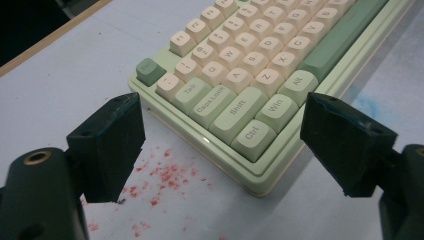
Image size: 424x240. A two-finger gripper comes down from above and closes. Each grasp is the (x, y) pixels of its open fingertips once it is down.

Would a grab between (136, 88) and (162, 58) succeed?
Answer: Yes

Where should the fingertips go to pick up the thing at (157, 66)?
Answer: [[132, 91], [166, 56]]

